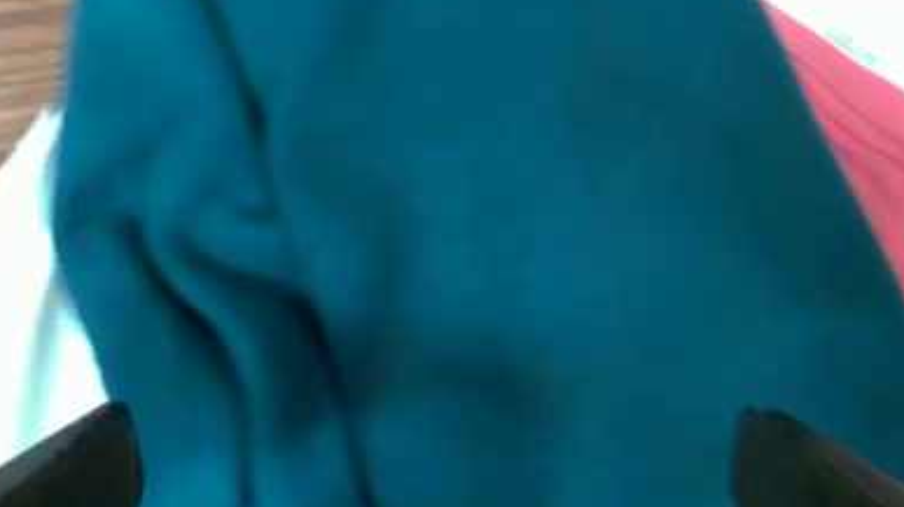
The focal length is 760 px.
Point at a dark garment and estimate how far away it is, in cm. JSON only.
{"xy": [463, 237], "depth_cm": 15.9}
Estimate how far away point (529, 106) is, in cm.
17.1
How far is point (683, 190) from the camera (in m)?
0.18
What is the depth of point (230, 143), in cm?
14.9
